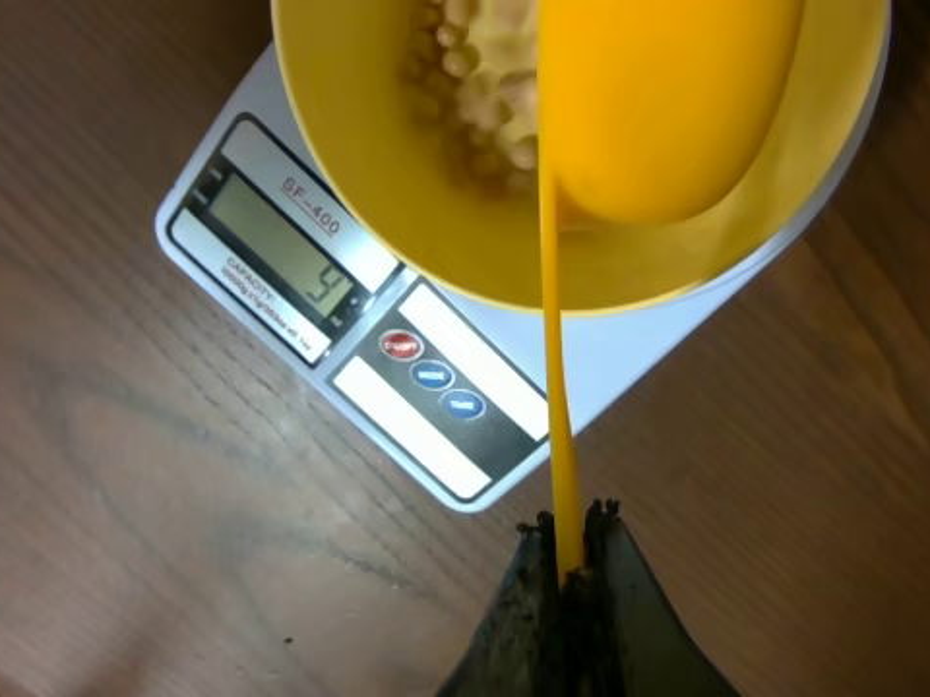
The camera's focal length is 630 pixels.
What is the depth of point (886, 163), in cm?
20.0
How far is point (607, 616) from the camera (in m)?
0.065
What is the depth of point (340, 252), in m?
0.202
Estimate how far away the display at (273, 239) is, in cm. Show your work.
True span ≈ 5.0 cm
Endpoints: (221, 191), (338, 299)
Span in pixels = √((338 - 221)² + (299 - 191)²) = 159 px
Distance = focal length × true span / span in pixels = 630 × 5.0 / 159 = 19.8 cm
